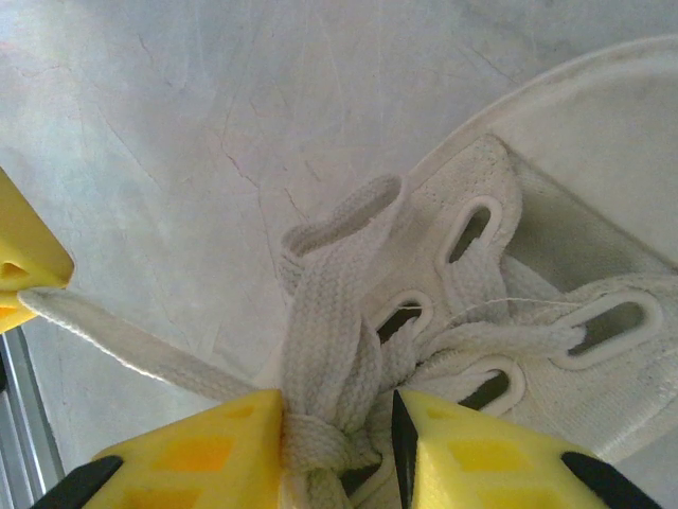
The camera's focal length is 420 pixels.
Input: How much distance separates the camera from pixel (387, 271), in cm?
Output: 10.9 cm.
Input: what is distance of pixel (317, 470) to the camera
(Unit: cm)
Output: 8.3 cm.
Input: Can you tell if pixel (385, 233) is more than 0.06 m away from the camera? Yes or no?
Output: Yes.
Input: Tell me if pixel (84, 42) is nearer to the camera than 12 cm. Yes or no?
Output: No.
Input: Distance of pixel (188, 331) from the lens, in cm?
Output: 22.6 cm.
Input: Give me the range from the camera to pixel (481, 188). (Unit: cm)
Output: 10.9 cm.
